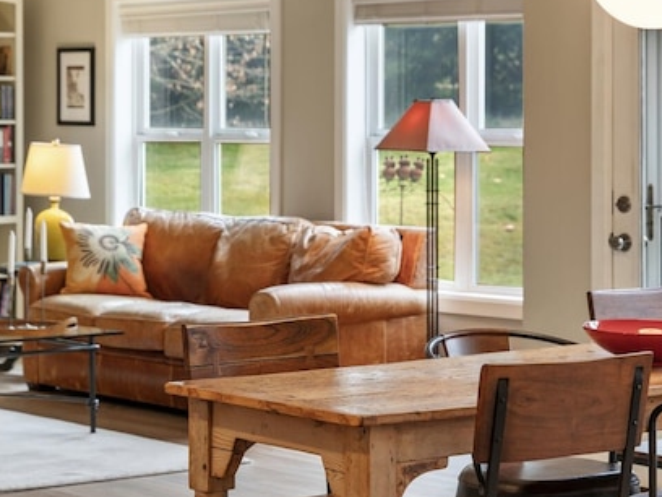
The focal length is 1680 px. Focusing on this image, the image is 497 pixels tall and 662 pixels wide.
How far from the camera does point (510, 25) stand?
309 inches

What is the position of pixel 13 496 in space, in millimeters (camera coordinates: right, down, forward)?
(-1148, 895, 6055)

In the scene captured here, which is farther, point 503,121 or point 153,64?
point 153,64

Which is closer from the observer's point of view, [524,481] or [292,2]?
[524,481]

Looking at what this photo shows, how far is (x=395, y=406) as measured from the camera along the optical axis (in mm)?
3194

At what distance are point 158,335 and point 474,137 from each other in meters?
1.81

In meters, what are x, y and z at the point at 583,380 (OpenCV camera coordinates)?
(0.47, 0.25, 3.12)

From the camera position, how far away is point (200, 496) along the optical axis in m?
3.55

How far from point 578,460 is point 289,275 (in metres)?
4.12

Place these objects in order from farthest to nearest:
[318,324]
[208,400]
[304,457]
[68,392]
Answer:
[68,392] > [304,457] > [318,324] > [208,400]

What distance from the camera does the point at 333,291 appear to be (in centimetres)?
748

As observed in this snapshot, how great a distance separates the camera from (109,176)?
389 inches

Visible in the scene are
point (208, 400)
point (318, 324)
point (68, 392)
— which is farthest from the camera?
point (68, 392)

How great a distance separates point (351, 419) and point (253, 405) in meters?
0.30

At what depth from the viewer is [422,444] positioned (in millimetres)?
3188

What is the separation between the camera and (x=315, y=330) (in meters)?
4.09

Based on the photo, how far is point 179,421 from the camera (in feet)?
25.1

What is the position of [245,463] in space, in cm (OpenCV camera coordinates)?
(-34, 85, 664)

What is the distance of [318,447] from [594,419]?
20.7 inches

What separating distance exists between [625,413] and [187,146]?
658 cm

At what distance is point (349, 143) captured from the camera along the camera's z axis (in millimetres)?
8438

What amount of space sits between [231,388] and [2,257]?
7.23m

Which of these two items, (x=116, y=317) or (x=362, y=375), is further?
(x=116, y=317)
